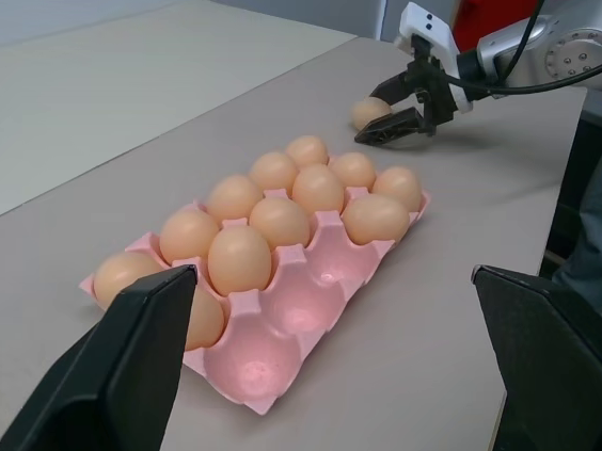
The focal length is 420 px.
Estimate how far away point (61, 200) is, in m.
0.337
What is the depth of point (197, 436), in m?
0.205
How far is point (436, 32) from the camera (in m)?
0.383
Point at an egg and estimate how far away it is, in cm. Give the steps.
Pixel: (239, 257)
Opposite edges: (233, 226), (244, 290)
Size in pixels = sqrt((244 - 233)**2 + (290 - 226)**2) = 65 px
Real size ~ 3.9 cm
Distance from the camera = focal length * real size / size in pixels = 420 * 3.9 / 65 = 25.2 cm
